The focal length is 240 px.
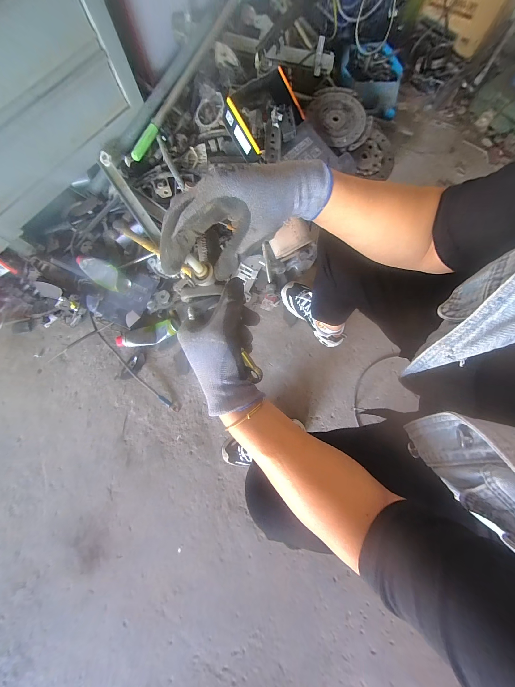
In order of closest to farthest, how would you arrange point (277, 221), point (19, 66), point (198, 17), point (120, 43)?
1. point (277, 221)
2. point (19, 66)
3. point (120, 43)
4. point (198, 17)

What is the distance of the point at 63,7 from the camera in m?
0.520

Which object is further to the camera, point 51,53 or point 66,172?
point 66,172

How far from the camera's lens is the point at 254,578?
27.18 inches

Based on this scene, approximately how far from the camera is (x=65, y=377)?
79.2cm

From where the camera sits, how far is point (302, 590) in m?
0.687

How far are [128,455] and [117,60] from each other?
3.773ft

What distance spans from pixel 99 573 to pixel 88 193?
1206mm

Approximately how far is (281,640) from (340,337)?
0.891m

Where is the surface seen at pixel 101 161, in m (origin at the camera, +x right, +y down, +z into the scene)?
(-0.492, -0.574, 0.744)

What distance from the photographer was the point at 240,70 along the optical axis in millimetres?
766

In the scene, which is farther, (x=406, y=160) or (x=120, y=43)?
(x=406, y=160)

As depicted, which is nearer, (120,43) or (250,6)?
(120,43)

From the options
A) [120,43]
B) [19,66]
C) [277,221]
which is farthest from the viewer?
[120,43]

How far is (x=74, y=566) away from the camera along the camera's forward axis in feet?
2.234

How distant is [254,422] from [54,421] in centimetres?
84.7

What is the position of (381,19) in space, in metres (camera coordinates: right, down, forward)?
(0.524, -1.373, 0.998)

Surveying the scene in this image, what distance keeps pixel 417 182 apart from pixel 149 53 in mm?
1051

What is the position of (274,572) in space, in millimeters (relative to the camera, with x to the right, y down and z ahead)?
(50, 673, 694)

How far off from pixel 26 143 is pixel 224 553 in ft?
4.155

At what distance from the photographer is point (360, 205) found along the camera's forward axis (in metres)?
0.258

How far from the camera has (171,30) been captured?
29.40 inches

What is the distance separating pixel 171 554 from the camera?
2.280ft
